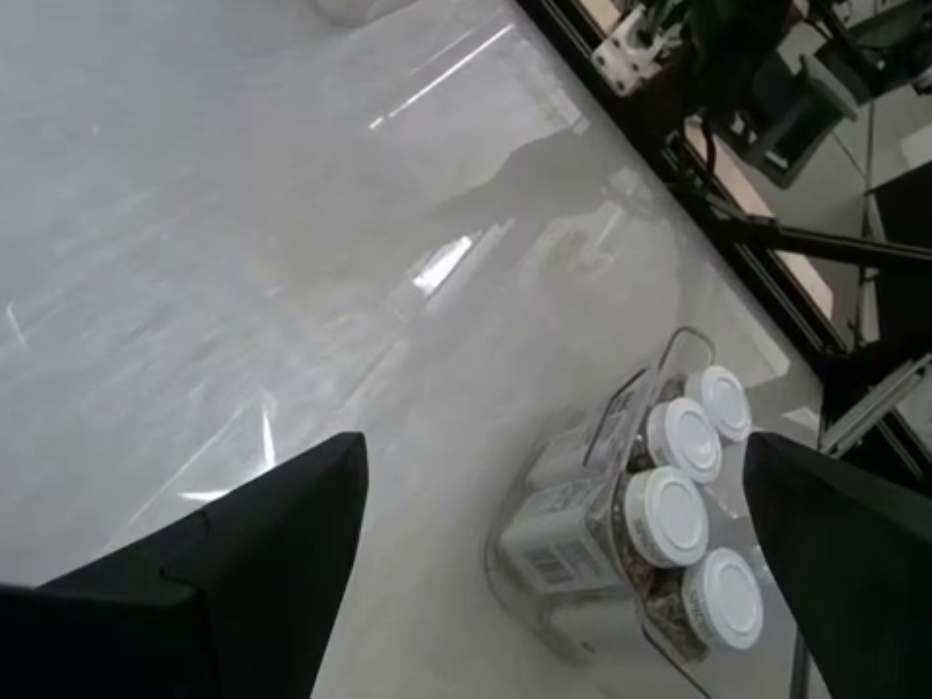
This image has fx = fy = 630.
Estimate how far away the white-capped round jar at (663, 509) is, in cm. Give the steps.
Real size ≈ 4.3 cm
Opposite edges: (654, 470), (678, 566)
Size in pixels = √((678 − 654)² + (566 − 470)²) = 99 px
Distance from the camera = focal length × real size ÷ size in pixels = 630 × 4.3 ÷ 99 = 27.4 cm
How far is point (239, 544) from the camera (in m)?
0.07
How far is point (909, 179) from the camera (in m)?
3.94
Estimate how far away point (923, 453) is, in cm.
77.9
